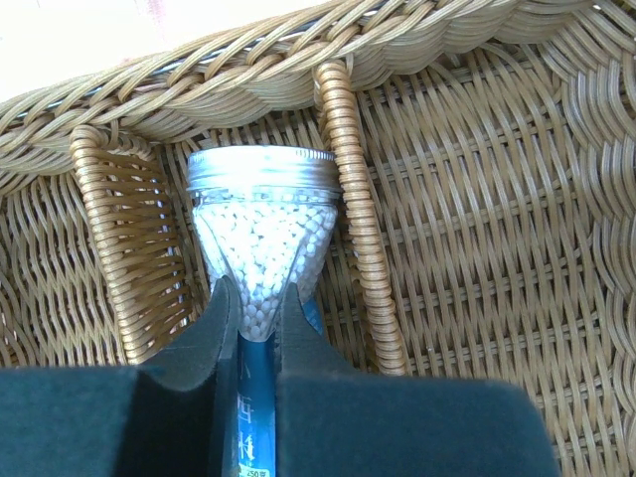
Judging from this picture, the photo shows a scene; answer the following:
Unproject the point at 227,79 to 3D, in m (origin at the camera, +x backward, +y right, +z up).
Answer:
(-0.134, -0.029, 0.051)

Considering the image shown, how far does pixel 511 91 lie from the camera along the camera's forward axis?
175 millimetres

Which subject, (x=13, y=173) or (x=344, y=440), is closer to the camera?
(x=344, y=440)

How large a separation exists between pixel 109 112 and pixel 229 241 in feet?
0.20

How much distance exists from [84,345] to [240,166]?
0.14m

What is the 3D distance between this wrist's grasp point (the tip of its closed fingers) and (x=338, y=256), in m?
0.05

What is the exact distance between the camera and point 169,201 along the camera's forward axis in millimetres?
187

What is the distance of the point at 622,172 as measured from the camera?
151mm

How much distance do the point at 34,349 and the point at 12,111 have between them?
127 mm

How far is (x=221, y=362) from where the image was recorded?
8.2 cm

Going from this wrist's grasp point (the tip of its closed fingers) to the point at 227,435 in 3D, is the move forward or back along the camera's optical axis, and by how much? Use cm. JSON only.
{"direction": "back", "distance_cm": 5.6}

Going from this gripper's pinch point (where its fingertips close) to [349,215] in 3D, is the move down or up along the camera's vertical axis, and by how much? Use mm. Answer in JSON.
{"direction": "up", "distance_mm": 26}

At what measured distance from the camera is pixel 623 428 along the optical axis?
0.603ft

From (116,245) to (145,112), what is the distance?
0.153 ft

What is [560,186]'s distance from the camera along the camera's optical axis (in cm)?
17.7

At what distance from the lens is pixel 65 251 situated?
197 millimetres

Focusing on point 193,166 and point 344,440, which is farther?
point 193,166

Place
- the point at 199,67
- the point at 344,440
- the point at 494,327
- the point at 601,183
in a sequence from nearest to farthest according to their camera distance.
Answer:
the point at 344,440 → the point at 199,67 → the point at 601,183 → the point at 494,327

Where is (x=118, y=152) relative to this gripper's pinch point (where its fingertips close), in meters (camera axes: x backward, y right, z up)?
(-0.008, -0.056, 0.051)

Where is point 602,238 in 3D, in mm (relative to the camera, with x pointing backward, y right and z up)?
(-171, 107, 0)

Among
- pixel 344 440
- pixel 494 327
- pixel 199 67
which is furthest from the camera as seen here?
pixel 494 327

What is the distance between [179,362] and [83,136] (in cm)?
10.0

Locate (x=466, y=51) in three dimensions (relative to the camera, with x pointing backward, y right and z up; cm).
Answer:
(-16.5, 5.6, 7.1)

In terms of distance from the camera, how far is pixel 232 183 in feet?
0.45

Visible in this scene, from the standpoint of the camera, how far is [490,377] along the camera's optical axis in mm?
34

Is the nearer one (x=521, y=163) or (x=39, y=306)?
(x=521, y=163)

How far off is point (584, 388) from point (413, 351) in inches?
2.74
